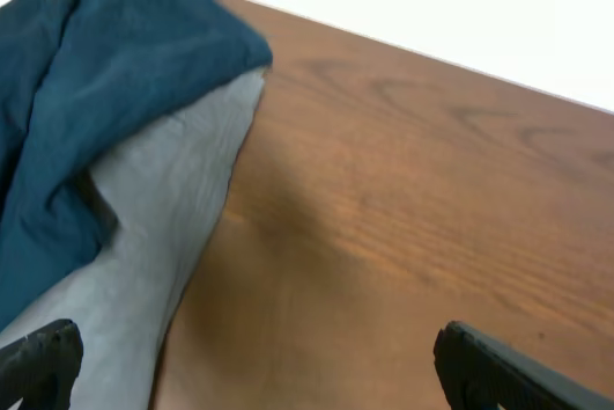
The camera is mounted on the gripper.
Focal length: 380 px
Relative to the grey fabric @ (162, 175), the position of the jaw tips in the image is lower.
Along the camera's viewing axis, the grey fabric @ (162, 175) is 321 mm out.
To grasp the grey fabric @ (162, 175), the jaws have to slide left.
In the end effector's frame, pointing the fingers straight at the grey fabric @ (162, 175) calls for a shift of 85 mm left and 44 mm down.
